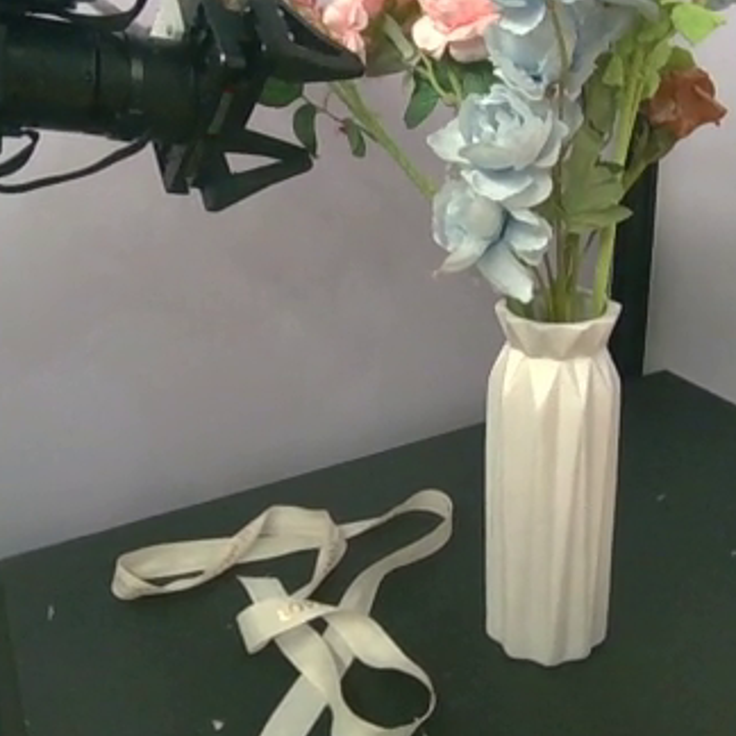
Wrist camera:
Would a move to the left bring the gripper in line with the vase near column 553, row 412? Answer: nope
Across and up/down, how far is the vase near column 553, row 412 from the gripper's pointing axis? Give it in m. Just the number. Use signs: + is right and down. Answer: [0.114, 0.198]
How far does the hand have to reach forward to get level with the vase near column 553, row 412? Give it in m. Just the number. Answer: 0.369
